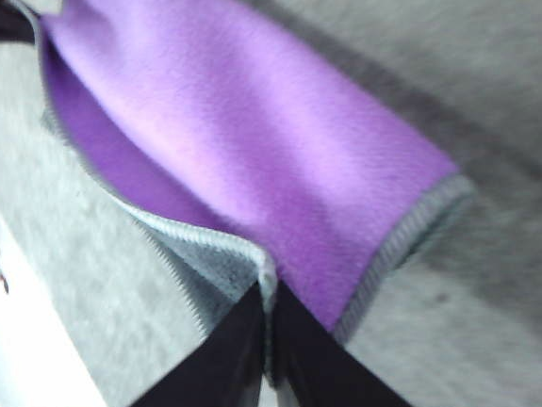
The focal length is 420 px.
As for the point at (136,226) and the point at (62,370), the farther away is the point at (62,370).
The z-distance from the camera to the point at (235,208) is 6.1 inches.
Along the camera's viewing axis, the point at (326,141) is 5.4 inches out.
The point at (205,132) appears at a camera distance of 6.5 inches.
